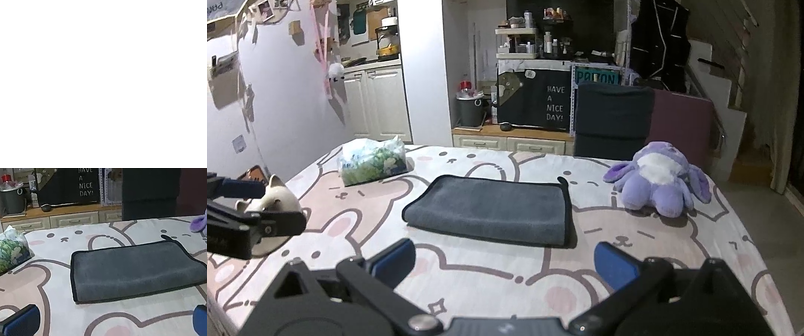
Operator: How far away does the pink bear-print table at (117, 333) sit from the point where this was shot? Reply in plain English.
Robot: From the lens, the pink bear-print table at (117, 333) is about 15.2 inches away.
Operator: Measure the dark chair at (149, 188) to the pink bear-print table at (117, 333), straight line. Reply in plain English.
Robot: The estimated distance from the pink bear-print table at (117, 333) to the dark chair at (149, 188) is 44.9 inches.
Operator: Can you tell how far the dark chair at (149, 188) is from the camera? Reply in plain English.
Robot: The camera's distance to the dark chair at (149, 188) comes out to 53.5 inches.
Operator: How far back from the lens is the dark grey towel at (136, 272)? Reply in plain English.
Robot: The dark grey towel at (136, 272) appears at a camera distance of 20.3 inches.
